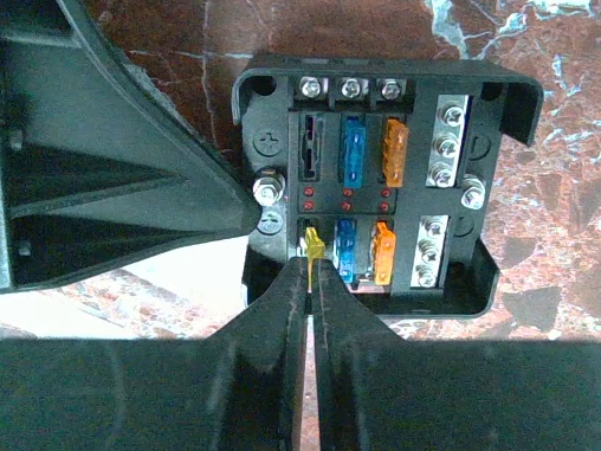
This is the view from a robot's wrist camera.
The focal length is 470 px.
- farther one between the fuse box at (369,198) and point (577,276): Point (577,276).
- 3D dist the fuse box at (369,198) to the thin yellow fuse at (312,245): 1.0 in.
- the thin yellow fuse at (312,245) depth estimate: 6.1 in.
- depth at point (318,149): 5.7 in.
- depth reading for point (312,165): 5.8 in.
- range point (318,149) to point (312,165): 0.2 in.
